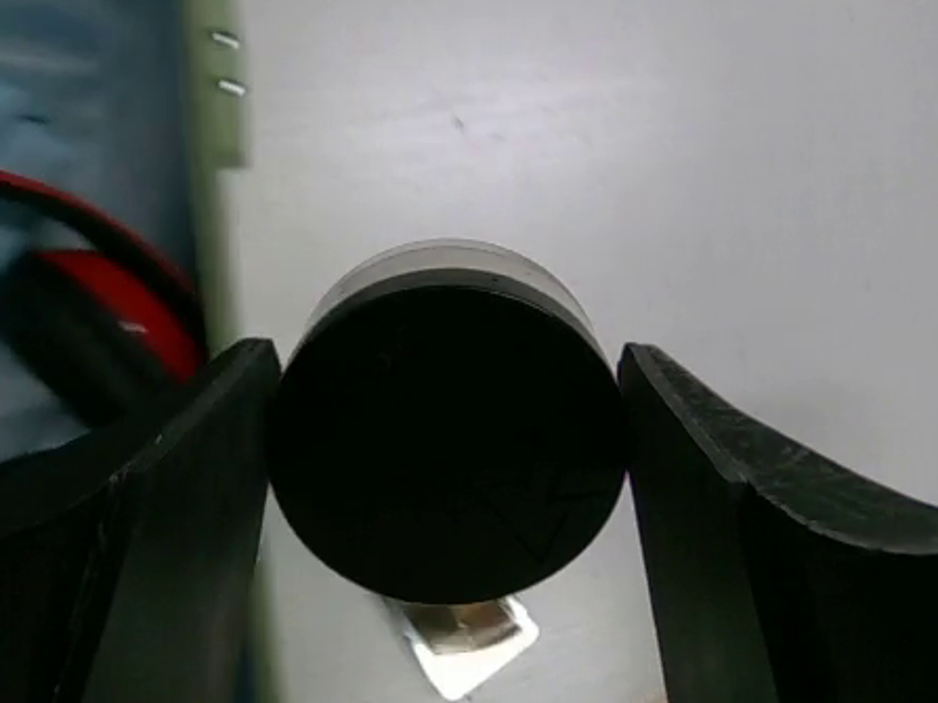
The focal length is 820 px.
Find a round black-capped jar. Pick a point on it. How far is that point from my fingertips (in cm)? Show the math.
Where the fingertips would meet: at (454, 359), depth ≈ 14.9 cm
Round black-capped jar: at (450, 435), depth ≈ 13.7 cm
Ahead = object depth − fingertip depth = 13.7 − 14.9 = -1.2 cm
Right of the fingertips ≈ 0.0 cm
Down from the fingertips ≈ 1.1 cm
Total distance = √(ahead² + right² + down²) = √((-1.2)² + 0.0² + 1.1²) = 1.6 cm
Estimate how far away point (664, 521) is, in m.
0.118
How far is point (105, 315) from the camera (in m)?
0.274
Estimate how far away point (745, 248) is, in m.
0.423
